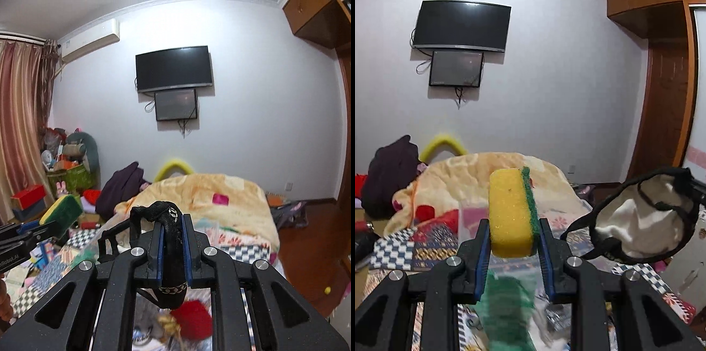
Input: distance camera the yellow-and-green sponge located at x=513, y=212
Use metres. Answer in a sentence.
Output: The camera is 0.11 m from the yellow-and-green sponge located at x=513, y=212.
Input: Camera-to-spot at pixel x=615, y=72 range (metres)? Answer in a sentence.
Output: Its depth is about 1.78 m.
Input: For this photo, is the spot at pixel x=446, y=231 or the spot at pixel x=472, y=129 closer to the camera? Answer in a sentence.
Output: The spot at pixel x=446, y=231 is closer to the camera.
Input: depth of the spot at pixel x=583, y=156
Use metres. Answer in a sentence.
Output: I'd say 2.05 m.
